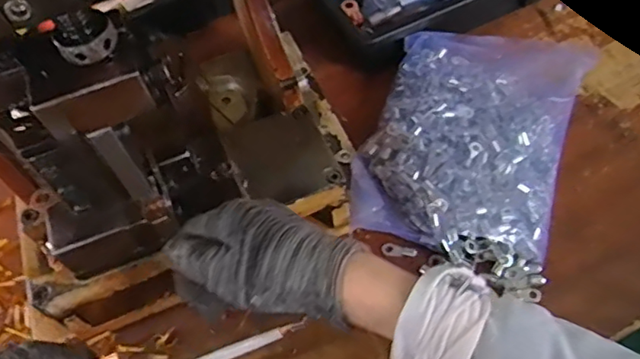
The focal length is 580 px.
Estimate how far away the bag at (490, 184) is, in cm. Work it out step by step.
Edges: (560, 42), (503, 294)
True size ≈ 22.9 cm
Size in the image = √((560 - 503)² + (294 - 42)²) = 258 px
Distance from the camera = focal length × true size / size in the image = 580 × 22.9 / 258 = 51.5 cm
